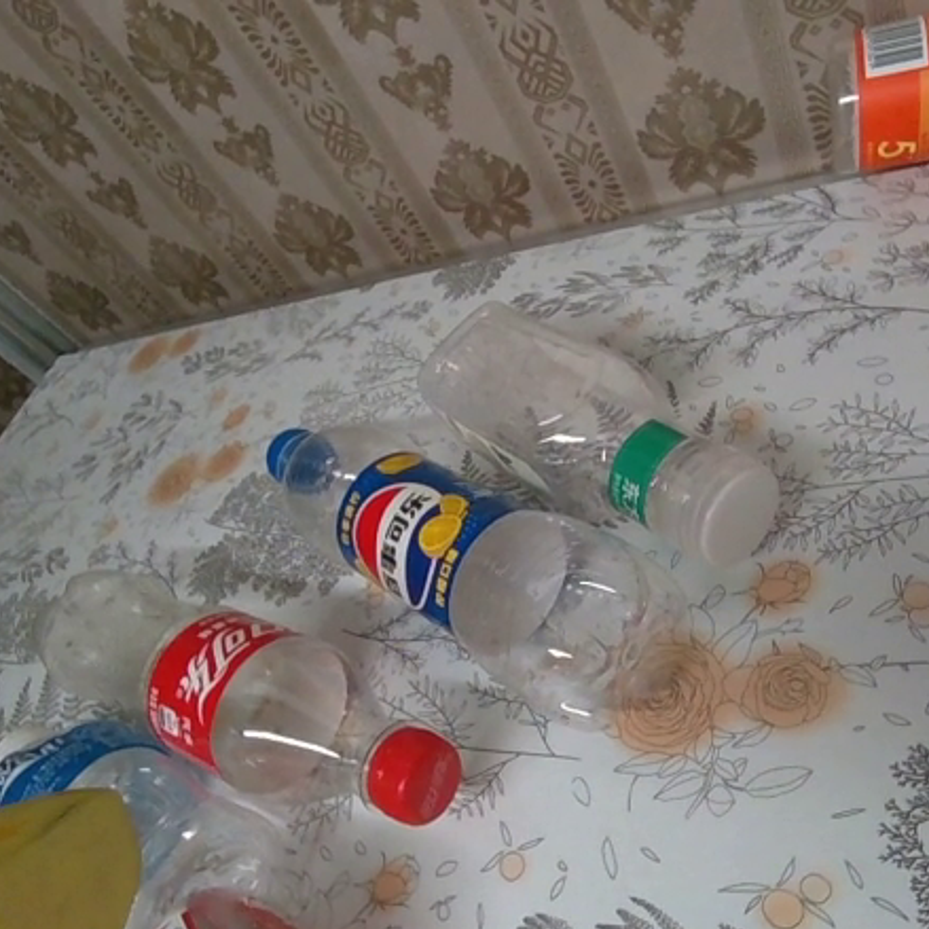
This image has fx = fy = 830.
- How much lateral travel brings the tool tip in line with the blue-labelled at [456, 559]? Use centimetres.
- left by 2.7 centimetres
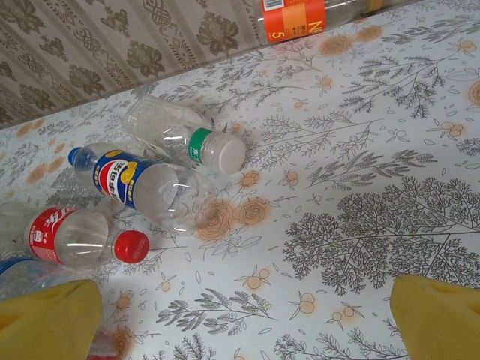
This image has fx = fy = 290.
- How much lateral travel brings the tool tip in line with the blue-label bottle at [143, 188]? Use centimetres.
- left by 9.2 centimetres
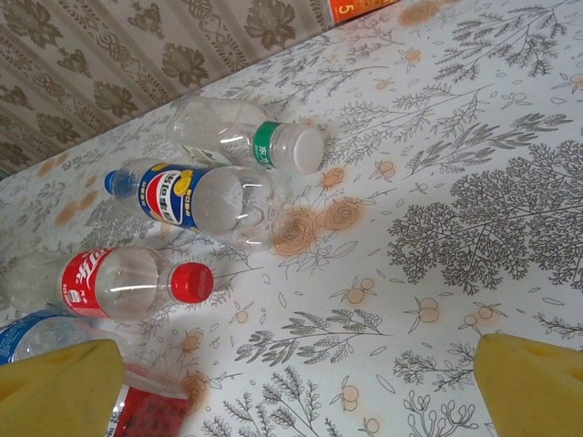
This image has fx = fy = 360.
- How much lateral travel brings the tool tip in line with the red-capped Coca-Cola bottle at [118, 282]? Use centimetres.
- left by 13.7 centimetres
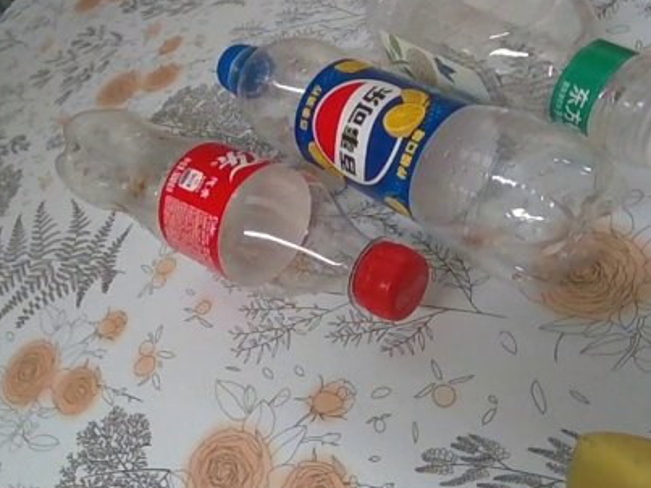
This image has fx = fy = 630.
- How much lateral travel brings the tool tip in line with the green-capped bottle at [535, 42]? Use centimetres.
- right by 12.4 centimetres
